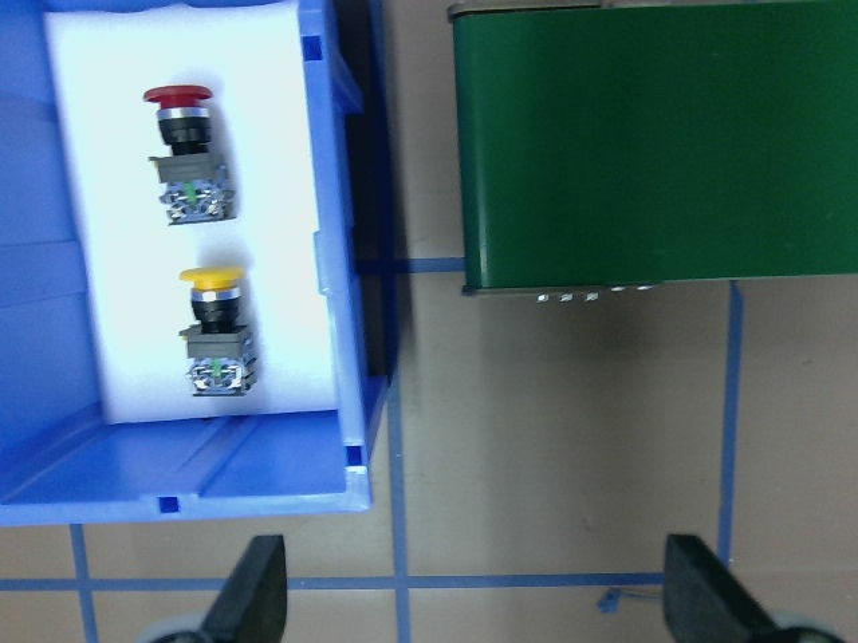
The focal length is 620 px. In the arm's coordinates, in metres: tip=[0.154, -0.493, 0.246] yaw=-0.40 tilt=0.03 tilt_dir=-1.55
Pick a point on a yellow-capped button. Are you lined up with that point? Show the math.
Yellow-capped button: pixel (221, 277)
Going straight down, the gripper lands at: (449, 357)
Error right in the image ≈ -0.137 m
Error up in the image ≈ 0.056 m
Image right, in the arm's axes = (cos(yaw), sin(yaw)) = (cos(-0.40), sin(-0.40)) = (0.921, -0.389)
Image up, in the arm's axes = (-sin(yaw), cos(yaw)) = (0.389, 0.921)
Move = error right · image right + error up · image up = -0.137 · (0.921, -0.389) + 0.056 · (0.389, 0.921) = (-0.104, 0.105) m
Goal = tip + move = (0.154, -0.493) + (-0.104, 0.105) = (0.050, -0.388) m
Distance to move = √((-0.104)² + 0.105²) = 0.148 m
Lined up (within 0.02 m)? 0.148 ≥ 0.02, so no
